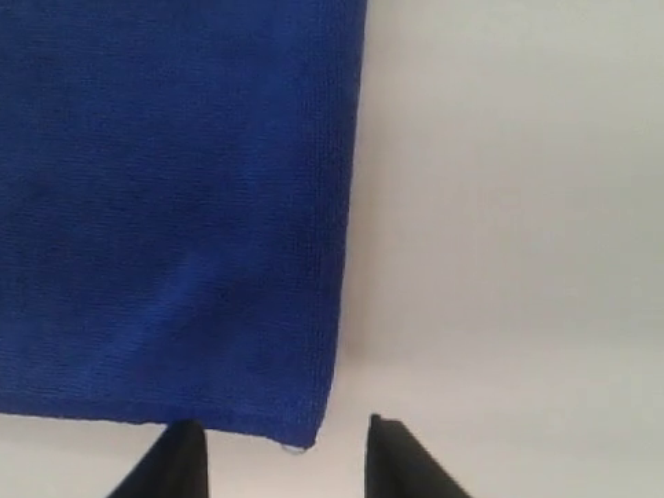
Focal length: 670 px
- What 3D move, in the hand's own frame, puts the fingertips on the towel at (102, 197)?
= Left by 5.1 centimeters, up by 2.9 centimeters, forward by 8.7 centimeters
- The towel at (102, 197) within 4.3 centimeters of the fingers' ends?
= Nope
